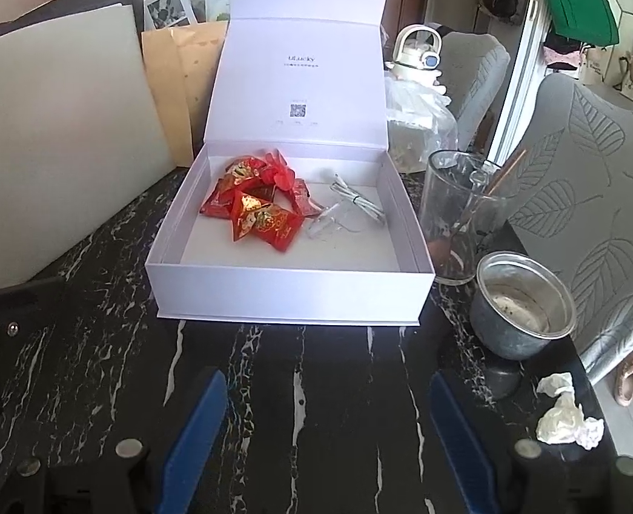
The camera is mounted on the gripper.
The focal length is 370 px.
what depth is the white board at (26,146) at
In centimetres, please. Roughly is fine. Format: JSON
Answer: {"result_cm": 28}
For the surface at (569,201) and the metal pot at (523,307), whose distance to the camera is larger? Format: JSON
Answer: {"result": "surface at (569,201)"}
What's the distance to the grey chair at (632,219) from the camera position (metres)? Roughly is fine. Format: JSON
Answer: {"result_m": 0.36}
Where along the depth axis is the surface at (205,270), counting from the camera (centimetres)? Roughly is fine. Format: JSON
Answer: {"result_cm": 26}
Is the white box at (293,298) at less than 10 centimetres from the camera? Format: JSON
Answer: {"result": false}
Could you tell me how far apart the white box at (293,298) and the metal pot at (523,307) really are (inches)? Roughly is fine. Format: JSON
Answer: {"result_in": 9}
